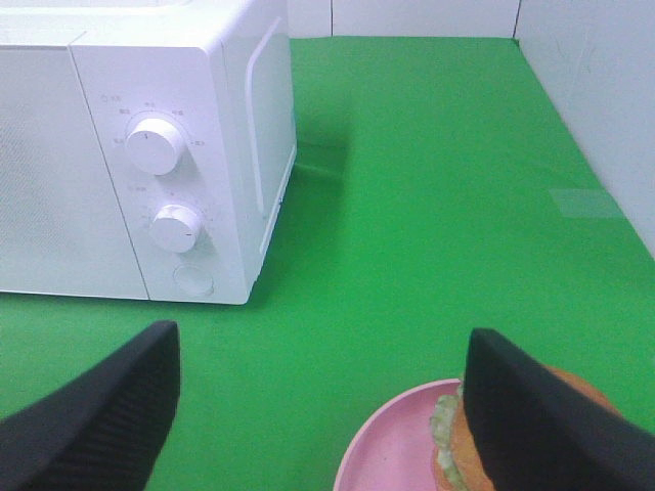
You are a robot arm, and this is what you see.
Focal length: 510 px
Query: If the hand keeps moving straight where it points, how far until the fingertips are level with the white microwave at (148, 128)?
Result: 24.8 cm
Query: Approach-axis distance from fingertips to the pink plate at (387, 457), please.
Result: 16.5 cm
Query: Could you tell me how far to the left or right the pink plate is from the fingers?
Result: 4.3 cm to the right
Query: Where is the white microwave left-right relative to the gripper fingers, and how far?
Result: 11.5 cm to the left
